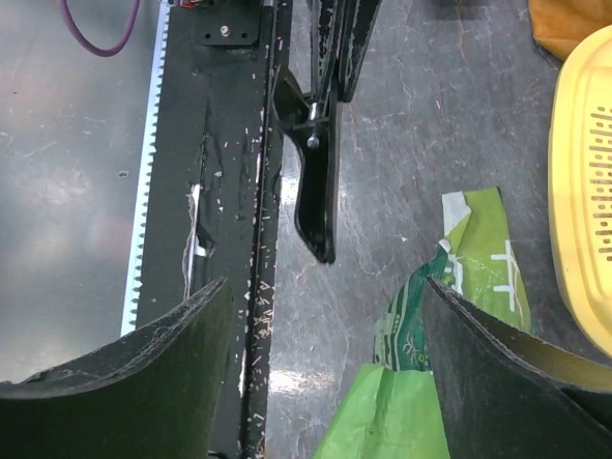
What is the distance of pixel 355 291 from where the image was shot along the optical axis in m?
0.427

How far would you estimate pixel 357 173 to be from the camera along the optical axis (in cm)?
44.8

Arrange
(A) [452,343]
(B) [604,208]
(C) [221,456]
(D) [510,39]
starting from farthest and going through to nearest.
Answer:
1. (D) [510,39]
2. (C) [221,456]
3. (B) [604,208]
4. (A) [452,343]

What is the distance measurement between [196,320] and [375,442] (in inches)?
7.18

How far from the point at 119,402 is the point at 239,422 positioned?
15.14 inches

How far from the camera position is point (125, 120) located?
0.493 metres

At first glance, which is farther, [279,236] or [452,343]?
[279,236]

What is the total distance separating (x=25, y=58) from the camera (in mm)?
527

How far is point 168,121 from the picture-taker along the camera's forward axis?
1.586 feet

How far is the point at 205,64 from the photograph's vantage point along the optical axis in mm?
490

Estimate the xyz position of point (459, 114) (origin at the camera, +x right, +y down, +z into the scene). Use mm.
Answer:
(155, -116, 443)

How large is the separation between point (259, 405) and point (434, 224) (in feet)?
0.796

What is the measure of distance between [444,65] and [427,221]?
0.165 metres

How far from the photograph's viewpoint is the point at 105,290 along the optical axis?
1.513 ft

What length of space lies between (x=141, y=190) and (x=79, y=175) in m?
0.073

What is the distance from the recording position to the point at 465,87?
44.7cm

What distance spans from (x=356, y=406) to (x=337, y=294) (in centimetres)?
17.4

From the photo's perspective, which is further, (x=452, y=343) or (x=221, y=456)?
(x=221, y=456)

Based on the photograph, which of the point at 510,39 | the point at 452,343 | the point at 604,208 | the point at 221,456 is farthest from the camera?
the point at 510,39

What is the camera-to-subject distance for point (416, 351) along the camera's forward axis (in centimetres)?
30.4

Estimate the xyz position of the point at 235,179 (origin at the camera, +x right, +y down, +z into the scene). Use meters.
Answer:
(-0.071, -0.051, 0.465)

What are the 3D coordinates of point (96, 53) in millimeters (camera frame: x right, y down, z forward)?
(-214, -181, 472)

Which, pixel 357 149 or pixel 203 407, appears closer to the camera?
pixel 203 407
